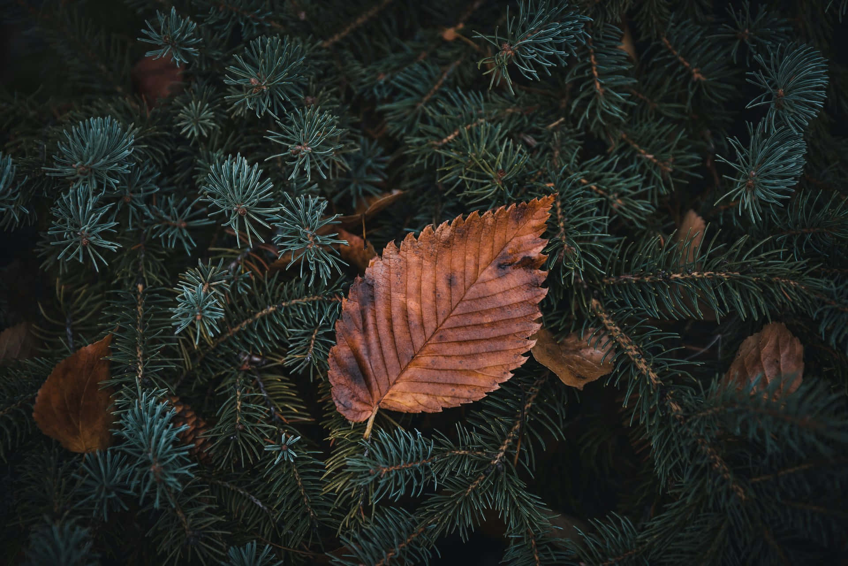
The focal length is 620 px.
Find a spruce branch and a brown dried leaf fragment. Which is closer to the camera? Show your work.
Spruce branch: at (154, 448), depth ≈ 20.3 cm
Brown dried leaf fragment: at (441, 315), depth ≈ 22.7 cm
Depths: 20.3 < 22.7
Closer: spruce branch
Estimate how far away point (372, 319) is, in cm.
22.8
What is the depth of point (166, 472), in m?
0.202
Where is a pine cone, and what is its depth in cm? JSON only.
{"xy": [191, 430], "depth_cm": 23.4}
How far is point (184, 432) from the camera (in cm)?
23.2
